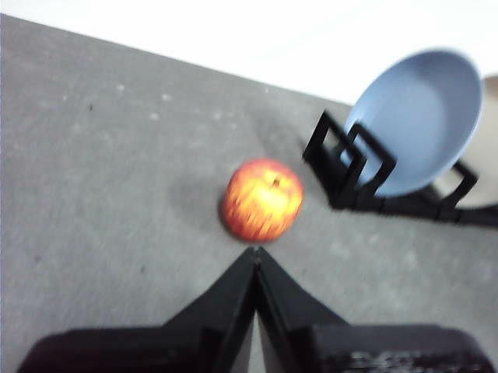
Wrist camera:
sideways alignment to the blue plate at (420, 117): Right: 21.7 cm
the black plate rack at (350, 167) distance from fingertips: 30.9 cm
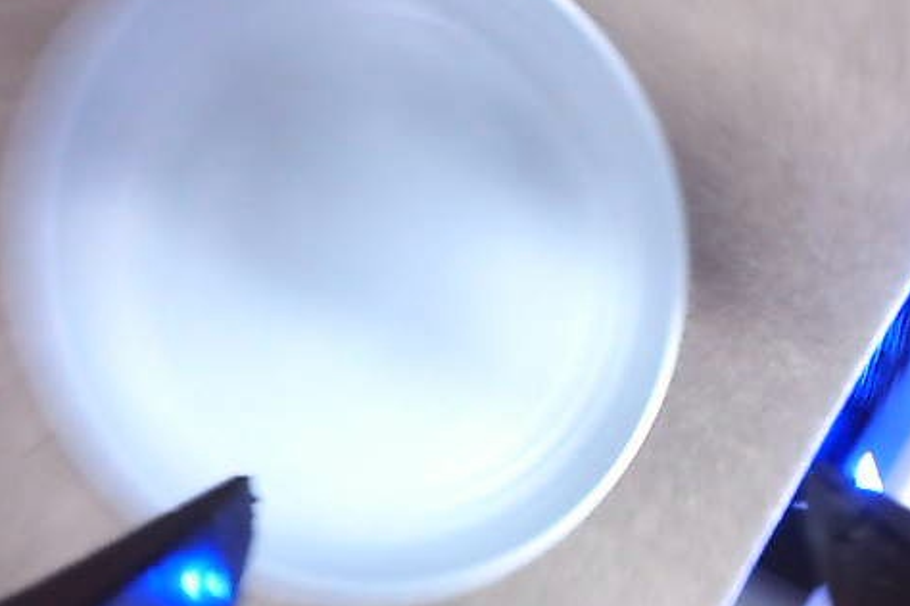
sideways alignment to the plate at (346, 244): Left: 5.8 cm
